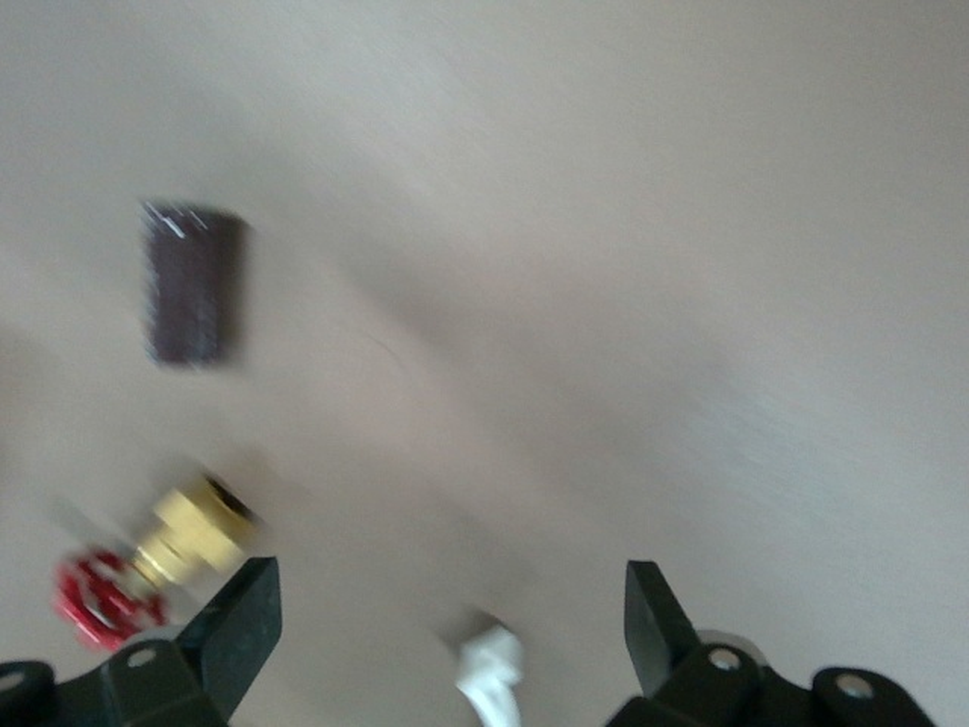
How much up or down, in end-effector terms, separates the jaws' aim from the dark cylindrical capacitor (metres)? up: 0.105
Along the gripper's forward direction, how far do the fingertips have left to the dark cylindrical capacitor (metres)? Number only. 0.063
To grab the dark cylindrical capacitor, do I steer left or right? left
